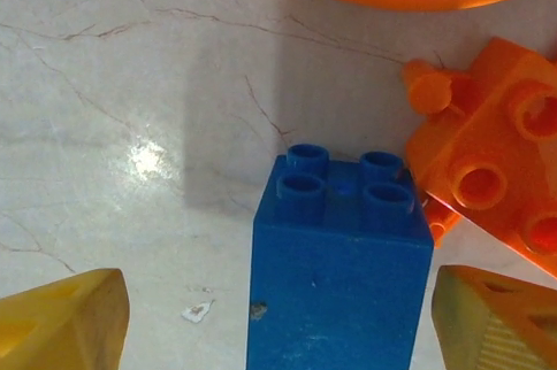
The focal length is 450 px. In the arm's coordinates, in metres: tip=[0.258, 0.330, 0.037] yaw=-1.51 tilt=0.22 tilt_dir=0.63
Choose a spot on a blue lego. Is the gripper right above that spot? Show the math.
Blue lego: at (337, 286)
Going straight down, the gripper lands at: (279, 292)
Error right in the picture ~ 0.012 m
Error up in the picture ~ 0.007 m
Picture right, in the arm's axes = (cos(yaw), sin(yaw)) = (cos(-1.51), sin(-1.51)) = (0.061, -0.998)
Picture up, in the arm's axes = (-sin(yaw), cos(yaw)) = (0.998, 0.061)
Move = error right * picture right + error up * picture up = 0.012 * (0.061, -0.998) + 0.007 * (0.998, 0.061) = (0.008, -0.012) m
New position = tip + move = (0.258, 0.330) + (0.008, -0.012) = (0.266, 0.318) m
Distance to move = sqrt(0.008**2 + (-0.012)**2) = 0.014 m
Lined up (within 0.02 m)? 0.014 < 0.02, so yes
